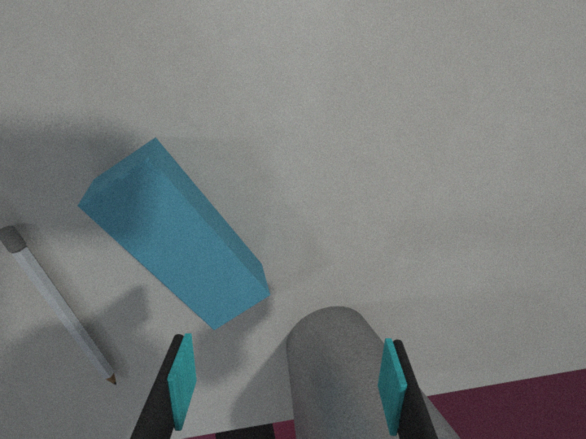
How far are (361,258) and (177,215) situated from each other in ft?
0.387

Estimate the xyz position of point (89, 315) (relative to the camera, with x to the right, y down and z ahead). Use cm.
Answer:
(-11.0, 5.2, 20.2)

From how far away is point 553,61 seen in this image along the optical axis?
0.637 ft

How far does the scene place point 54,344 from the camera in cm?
20.5

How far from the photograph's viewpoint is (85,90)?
0.498ft

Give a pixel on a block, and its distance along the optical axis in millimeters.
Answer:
[177,234], 158 millimeters

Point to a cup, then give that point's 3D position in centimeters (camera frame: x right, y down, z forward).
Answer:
(341, 379), at (2.4, 8.0, 18.6)

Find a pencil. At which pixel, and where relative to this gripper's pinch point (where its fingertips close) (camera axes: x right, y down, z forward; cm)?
(54, 300), offset (-11.7, -0.6, 6.3)

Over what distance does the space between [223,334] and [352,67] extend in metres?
0.168

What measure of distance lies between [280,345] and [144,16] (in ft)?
0.649

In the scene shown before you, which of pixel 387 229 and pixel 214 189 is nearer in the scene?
pixel 214 189

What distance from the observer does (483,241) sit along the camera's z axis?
0.244 meters

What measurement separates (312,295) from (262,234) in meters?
0.056

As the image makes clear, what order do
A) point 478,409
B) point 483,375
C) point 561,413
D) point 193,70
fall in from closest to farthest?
point 193,70 < point 483,375 < point 478,409 < point 561,413

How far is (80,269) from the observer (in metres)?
0.188

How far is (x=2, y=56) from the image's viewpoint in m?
0.140

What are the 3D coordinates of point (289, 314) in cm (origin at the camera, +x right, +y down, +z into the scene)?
(-0.2, 6.0, 23.5)

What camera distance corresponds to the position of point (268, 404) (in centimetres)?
27.1

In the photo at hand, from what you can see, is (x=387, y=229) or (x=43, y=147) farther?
(x=387, y=229)

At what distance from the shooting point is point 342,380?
0.185 meters
